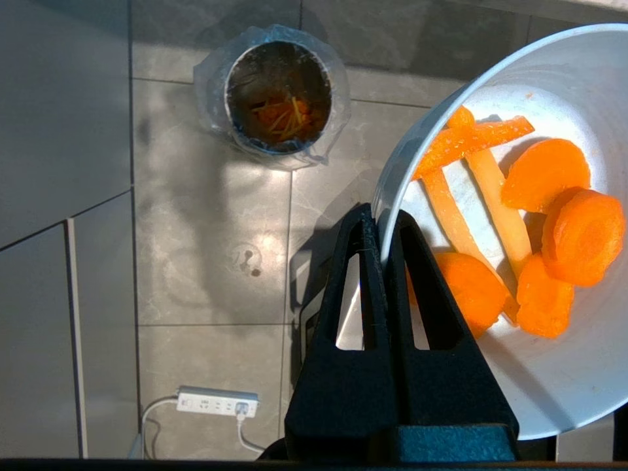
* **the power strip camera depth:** 1.143 m
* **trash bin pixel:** (279, 91)
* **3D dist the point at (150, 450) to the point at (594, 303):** 1.303 m
